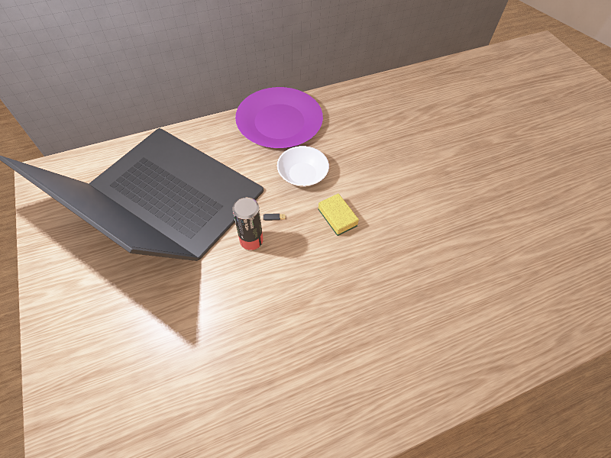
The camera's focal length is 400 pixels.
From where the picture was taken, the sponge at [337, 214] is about 92.8 cm away.
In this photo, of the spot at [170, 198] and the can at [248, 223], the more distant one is the spot at [170, 198].
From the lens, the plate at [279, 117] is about 112.9 cm away.
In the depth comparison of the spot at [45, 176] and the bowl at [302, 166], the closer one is the spot at [45, 176].
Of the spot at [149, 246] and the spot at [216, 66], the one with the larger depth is the spot at [216, 66].
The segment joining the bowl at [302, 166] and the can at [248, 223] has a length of 29.3 cm.
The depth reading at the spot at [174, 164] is 101.9 cm.
